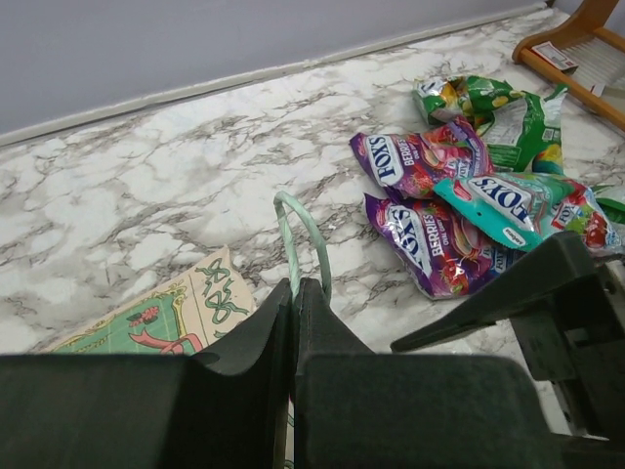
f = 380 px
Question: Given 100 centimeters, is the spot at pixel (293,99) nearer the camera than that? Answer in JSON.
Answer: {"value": true}

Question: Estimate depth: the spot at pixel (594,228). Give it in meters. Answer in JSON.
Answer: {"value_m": 0.357}

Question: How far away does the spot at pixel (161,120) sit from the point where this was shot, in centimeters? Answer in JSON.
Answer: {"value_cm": 55.1}

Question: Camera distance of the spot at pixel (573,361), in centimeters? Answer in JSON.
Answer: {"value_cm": 18.4}

